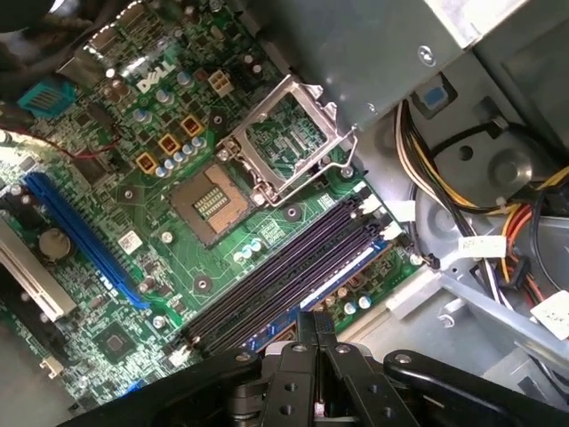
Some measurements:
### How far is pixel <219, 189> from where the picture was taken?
0.223 m

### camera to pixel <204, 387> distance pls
0.091 m

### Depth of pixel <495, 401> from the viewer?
0.083 m

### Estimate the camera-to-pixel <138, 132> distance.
0.222 m

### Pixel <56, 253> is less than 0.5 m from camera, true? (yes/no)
Yes

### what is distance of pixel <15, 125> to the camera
0.214 m

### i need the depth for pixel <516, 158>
0.232 m

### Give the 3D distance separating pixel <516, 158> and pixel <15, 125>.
0.322 m

